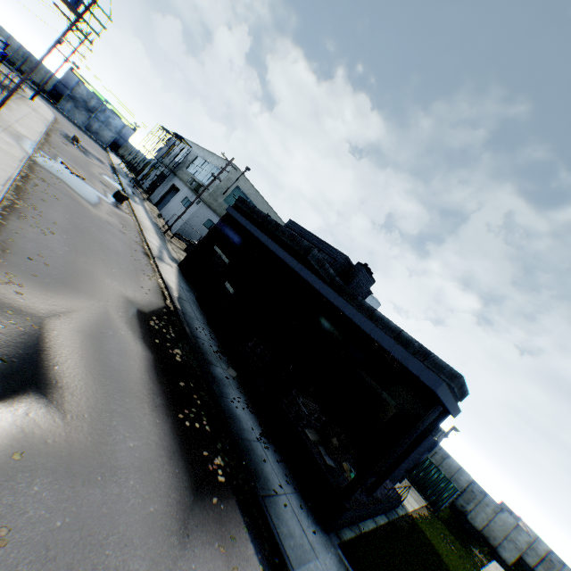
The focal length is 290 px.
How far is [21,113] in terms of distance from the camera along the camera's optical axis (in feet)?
76.2

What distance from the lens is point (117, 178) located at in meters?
33.9

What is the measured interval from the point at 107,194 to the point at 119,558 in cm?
2584

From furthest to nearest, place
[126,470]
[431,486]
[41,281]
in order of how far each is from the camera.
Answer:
[431,486] > [41,281] > [126,470]

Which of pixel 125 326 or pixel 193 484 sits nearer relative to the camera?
pixel 193 484

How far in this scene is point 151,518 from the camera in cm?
557

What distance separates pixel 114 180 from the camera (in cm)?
3167

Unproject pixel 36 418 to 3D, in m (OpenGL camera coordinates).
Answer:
(-4.76, -2.54, -5.45)

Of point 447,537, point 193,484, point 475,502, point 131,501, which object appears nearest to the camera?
point 131,501

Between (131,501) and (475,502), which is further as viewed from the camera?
(475,502)

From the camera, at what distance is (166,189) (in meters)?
38.1

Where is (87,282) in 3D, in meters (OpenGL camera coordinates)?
(-7.41, 0.12, -10.71)

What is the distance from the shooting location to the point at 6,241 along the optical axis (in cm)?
904

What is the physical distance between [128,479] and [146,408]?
215cm

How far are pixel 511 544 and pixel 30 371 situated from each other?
3430 cm

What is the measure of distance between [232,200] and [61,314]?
25.9m

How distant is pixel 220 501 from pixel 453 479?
28538 mm

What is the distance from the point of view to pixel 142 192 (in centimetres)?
3938

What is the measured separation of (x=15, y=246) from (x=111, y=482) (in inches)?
321

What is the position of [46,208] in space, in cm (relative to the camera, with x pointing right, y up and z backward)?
(-1099, 355, -1315)

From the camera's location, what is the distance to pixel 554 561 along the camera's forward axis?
94.2ft

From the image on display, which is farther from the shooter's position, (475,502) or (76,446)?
(475,502)

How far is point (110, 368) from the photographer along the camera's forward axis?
801 cm
